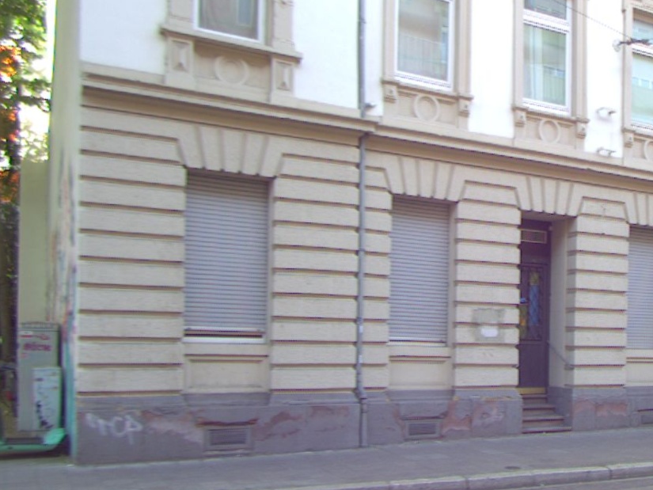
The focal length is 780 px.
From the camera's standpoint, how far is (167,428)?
10.0 meters

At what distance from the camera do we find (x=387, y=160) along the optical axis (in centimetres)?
1156

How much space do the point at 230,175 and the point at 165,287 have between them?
68.8 inches

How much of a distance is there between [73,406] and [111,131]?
125 inches

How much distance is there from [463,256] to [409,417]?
2.53 m

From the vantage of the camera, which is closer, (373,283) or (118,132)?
(118,132)

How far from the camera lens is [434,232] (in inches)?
475

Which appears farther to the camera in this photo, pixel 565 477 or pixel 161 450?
pixel 161 450

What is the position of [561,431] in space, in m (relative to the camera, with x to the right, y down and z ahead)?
(3.65, 2.78, 11.60)

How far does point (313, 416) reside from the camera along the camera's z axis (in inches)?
420

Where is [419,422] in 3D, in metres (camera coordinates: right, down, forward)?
(1.35, 2.53, 11.42)

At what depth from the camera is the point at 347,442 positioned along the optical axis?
1072 centimetres

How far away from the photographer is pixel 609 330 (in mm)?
12767

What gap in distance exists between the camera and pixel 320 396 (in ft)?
35.3

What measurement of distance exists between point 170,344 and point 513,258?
535cm

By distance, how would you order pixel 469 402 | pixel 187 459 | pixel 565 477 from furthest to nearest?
pixel 469 402 → pixel 187 459 → pixel 565 477

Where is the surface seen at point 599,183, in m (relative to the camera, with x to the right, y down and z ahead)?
(4.61, -1.05, 12.85)

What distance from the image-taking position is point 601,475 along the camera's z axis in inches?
352

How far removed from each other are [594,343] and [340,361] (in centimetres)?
461

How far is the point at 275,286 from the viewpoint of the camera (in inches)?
422

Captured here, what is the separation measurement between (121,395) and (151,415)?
1.34 feet

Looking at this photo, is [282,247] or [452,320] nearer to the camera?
[282,247]

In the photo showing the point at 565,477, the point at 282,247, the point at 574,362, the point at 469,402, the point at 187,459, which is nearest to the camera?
the point at 565,477
